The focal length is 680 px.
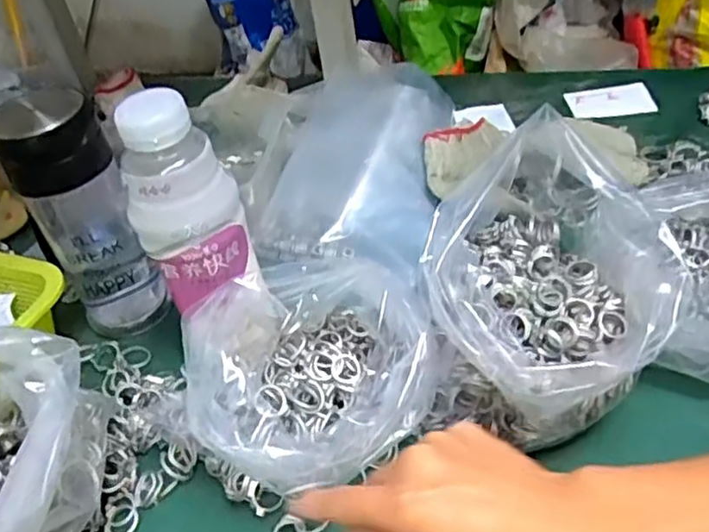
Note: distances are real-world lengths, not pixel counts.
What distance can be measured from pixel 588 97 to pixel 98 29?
2355 mm

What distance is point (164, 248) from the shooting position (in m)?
0.404

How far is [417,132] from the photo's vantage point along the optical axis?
1.954ft

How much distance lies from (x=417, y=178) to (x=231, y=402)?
0.282 metres

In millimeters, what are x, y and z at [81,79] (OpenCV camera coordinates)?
(-314, -214, 766)

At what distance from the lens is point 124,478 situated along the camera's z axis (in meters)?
0.406

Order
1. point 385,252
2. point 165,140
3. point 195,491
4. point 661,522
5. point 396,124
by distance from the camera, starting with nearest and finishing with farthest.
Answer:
point 661,522, point 165,140, point 195,491, point 385,252, point 396,124

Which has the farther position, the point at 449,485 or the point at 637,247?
the point at 637,247

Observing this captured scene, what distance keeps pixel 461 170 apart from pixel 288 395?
0.844 feet

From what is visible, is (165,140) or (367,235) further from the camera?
(367,235)

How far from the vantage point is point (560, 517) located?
29.7 cm

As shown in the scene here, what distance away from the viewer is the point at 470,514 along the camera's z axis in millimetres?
296

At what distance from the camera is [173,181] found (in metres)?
0.380

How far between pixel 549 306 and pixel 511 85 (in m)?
0.385

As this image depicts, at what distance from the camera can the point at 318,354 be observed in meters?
0.438

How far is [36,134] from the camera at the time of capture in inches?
16.14

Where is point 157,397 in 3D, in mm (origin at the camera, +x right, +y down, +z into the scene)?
(-130, 87, 448)

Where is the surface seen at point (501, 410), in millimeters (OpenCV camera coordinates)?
(81, 80, 380)

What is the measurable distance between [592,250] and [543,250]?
0.096ft

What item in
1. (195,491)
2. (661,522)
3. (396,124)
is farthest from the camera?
(396,124)

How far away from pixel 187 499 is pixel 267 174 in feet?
0.982

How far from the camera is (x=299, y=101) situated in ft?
2.188

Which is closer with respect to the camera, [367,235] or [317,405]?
[317,405]
